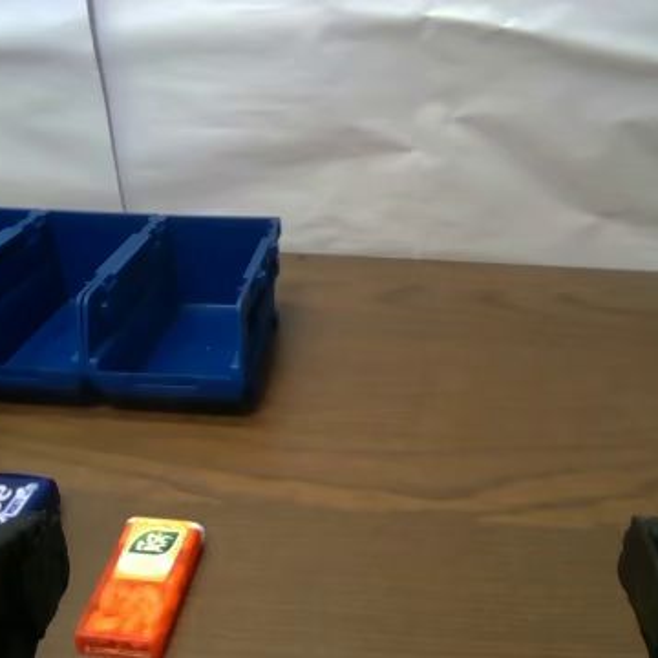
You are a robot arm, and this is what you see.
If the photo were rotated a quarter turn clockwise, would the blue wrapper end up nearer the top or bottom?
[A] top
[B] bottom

[A] top

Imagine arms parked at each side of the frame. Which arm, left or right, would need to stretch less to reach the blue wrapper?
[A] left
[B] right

[A] left

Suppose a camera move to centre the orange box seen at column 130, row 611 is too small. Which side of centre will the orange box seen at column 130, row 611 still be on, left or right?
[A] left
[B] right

[A] left

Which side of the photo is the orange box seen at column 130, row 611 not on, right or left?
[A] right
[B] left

[A] right

